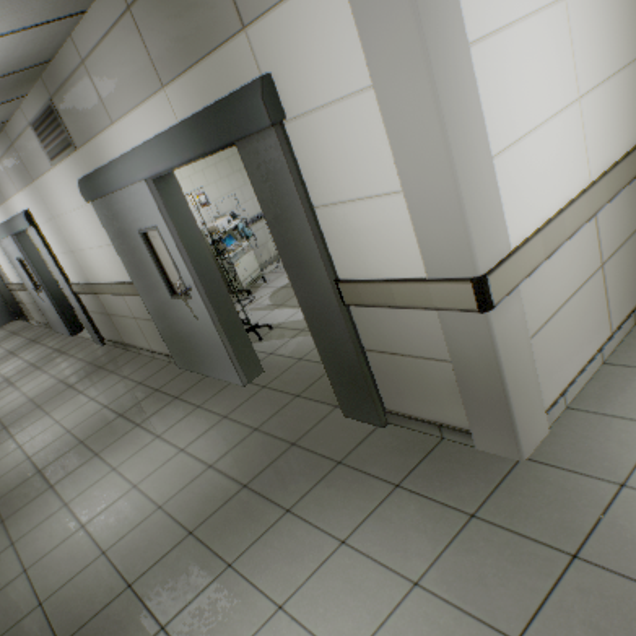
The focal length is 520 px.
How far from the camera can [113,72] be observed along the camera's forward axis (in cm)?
395

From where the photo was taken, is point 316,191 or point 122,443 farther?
point 122,443

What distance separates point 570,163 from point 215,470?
3.07 metres

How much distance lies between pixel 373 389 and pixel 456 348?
0.85m

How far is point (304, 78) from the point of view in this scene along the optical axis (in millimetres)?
2758

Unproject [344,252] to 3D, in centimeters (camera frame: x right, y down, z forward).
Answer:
(13, -38, 321)

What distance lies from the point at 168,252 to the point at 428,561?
3353mm

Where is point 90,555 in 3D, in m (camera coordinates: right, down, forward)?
(-1.65, 1.72, 3.45)

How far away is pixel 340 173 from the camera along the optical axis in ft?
9.55

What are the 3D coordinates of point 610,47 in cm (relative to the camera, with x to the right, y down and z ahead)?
(163, -152, 336)

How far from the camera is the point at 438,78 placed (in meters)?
2.32

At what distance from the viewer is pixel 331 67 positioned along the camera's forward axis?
2621mm

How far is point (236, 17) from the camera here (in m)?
2.86

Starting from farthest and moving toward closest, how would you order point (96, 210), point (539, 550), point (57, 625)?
point (96, 210), point (57, 625), point (539, 550)

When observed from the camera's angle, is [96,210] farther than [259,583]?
Yes

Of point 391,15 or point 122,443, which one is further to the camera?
point 122,443

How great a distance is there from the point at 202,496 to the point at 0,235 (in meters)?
7.93

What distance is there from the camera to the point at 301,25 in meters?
2.61

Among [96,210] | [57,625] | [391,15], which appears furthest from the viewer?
[96,210]

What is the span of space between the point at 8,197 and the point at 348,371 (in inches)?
275

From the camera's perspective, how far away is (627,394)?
3282 millimetres

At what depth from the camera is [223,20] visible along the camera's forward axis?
293cm

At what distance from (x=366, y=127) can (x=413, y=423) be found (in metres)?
1.91
